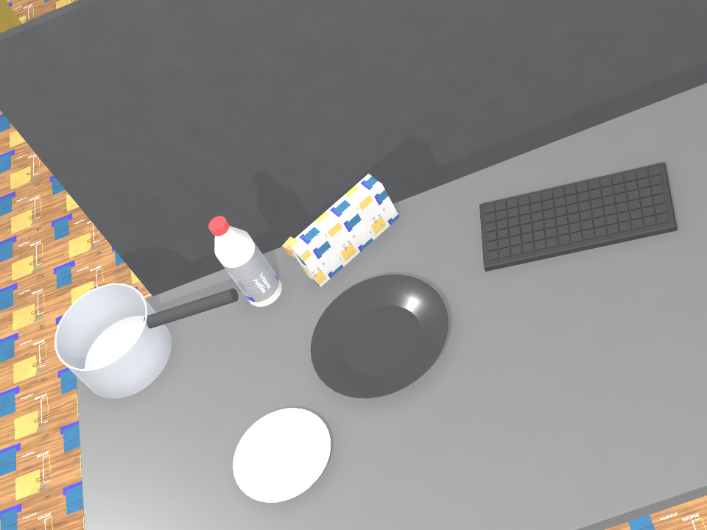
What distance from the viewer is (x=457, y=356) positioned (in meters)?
2.10

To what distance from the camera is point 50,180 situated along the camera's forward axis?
387.8cm

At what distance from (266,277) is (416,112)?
59.0 cm

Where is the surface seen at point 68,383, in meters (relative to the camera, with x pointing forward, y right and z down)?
(3.409, -0.701, 0.291)

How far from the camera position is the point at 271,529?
6.702 feet

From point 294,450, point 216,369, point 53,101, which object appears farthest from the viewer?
point 53,101

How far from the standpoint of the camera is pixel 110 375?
2.24 meters

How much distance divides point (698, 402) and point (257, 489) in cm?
65.9

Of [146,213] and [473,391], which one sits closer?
[473,391]

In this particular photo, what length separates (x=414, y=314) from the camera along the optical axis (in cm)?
217.6

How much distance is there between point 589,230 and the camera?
213.4 centimetres

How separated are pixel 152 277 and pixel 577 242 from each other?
1094 mm

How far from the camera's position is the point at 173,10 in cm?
240.0

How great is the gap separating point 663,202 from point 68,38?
1053 mm

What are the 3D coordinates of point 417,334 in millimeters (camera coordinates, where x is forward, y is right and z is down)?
(2151, 99, 108)

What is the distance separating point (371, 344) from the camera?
2.17 m

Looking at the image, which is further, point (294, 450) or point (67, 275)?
point (67, 275)
